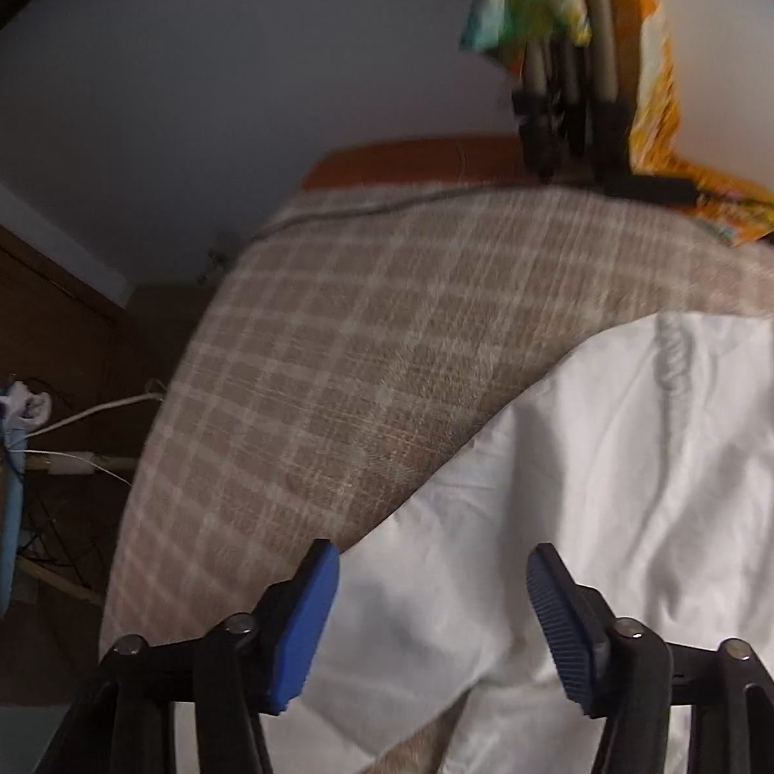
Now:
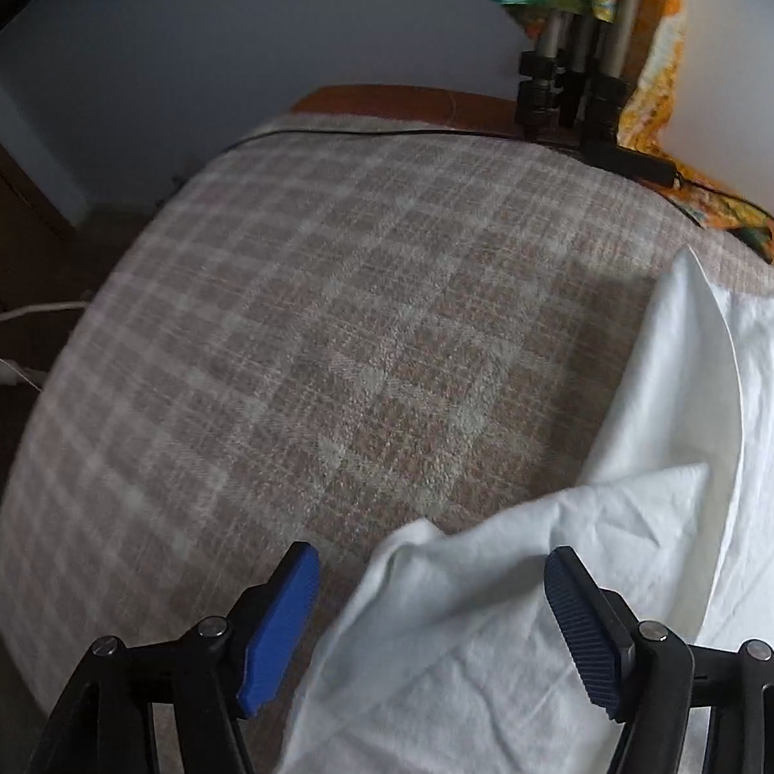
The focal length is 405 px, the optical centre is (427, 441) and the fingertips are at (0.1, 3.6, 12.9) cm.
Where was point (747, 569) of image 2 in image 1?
out of view
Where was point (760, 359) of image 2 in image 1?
out of view
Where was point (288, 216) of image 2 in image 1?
[327, 317]
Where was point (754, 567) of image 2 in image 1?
out of view
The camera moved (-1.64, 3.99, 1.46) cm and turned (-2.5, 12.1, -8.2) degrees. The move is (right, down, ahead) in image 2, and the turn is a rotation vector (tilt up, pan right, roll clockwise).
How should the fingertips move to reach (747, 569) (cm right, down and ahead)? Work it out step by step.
In image 1: out of view, so can't triangulate
Estimated depth: about 14.0 cm
Right of the camera: about 15.2 cm
Down from the camera: about 6.1 cm
Offset = (right, down, depth) - fingertips = (15.2, 6.1, 14.0) - (0.1, 3.6, 12.9) = (15.1, 2.5, 1.1) cm
If I closed now, would that point be between the fingertips? no
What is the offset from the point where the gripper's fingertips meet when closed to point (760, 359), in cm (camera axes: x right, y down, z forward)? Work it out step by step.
In image 1: out of view, so can't triangulate
Estimated depth: about 16.7 cm
Right of the camera: about 18.8 cm
Down from the camera: about -4.6 cm
Offset = (right, down, depth) - fingertips = (18.8, -4.6, 16.7) - (0.1, 3.6, 12.9) = (18.7, -8.2, 3.8) cm
If I closed now, would that point be between the fingertips? no
